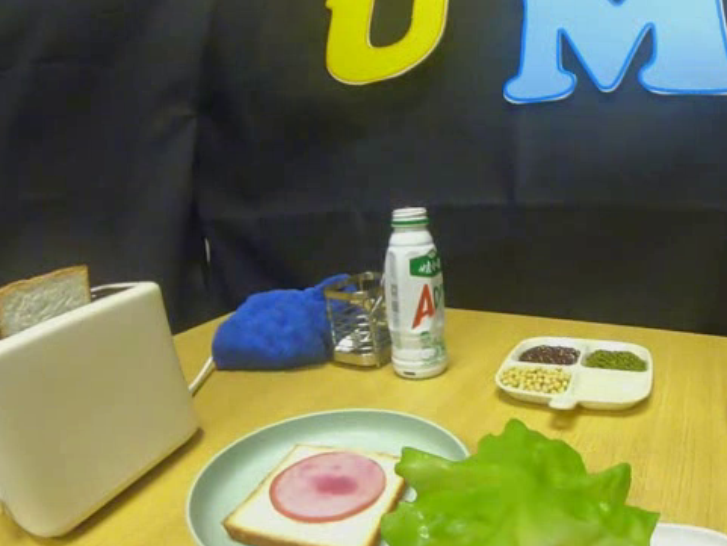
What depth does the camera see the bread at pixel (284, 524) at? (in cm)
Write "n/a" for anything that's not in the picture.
27.2cm.
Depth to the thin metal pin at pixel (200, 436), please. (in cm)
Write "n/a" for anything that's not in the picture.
n/a
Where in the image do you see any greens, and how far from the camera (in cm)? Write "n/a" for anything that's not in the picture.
(519, 504), 15.1cm
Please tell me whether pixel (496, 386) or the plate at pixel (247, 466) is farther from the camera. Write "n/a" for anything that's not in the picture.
Pixel (496, 386).
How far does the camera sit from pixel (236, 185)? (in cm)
112.8cm.
